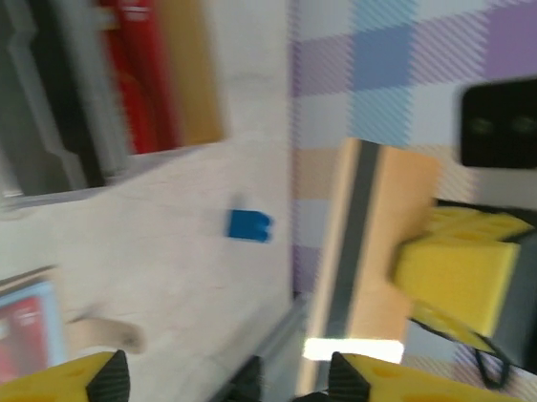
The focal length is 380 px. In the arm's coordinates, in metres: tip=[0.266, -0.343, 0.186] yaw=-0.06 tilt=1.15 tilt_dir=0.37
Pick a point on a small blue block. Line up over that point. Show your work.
Small blue block: at (248, 224)
Spot straight below the gripper: left of the picture
Error right in the picture: about 0.301 m
Error up in the picture: about 0.021 m
Picture right, in the arm's axes = (cos(yaw), sin(yaw)) = (cos(-0.06), sin(-0.06)) = (0.998, -0.060)
Picture up, in the arm's axes = (-sin(yaw), cos(yaw)) = (0.060, 0.998)
Move = error right * picture right + error up * picture up = 0.301 * (0.998, -0.060) + 0.021 * (0.060, 0.998) = (0.302, 0.003) m
Target = tip + move = (0.266, -0.343) + (0.302, 0.003) = (0.568, -0.340) m
Length of the move = sqrt(0.302^2 + 0.003^2) = 0.302 m
Lined up to begin with (within 0.02 m)? 0.302 >= 0.02, so no
